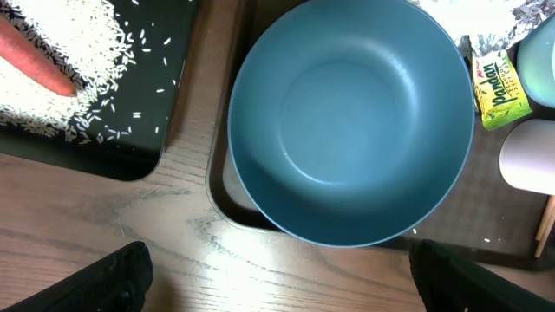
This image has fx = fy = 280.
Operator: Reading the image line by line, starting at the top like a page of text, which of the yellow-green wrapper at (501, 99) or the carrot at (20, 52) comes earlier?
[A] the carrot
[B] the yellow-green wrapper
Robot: A
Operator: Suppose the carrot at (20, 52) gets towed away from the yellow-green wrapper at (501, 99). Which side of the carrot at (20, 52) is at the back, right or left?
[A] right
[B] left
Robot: A
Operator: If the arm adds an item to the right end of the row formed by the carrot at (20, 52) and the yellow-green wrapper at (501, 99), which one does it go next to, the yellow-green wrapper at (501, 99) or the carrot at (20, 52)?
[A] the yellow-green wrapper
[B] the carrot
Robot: A
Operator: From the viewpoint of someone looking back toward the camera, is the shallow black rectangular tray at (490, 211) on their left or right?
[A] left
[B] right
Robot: A
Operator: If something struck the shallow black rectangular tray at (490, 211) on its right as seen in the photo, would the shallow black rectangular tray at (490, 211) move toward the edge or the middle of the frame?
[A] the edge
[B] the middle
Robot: B
